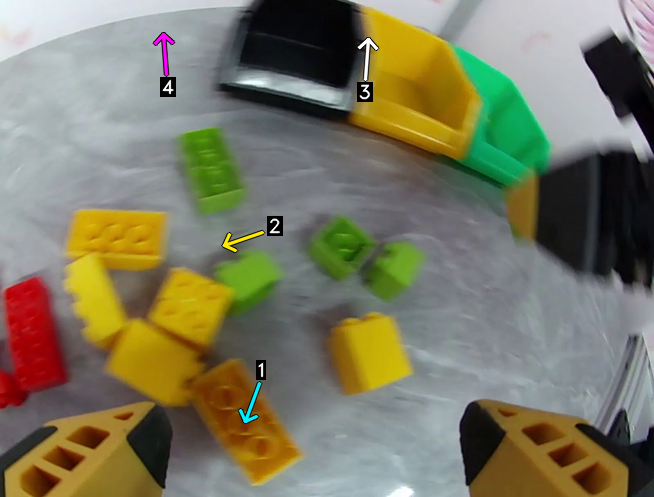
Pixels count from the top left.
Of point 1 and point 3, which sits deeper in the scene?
point 3
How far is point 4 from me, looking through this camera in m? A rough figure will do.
0.31 meters
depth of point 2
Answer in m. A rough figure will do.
0.22 meters
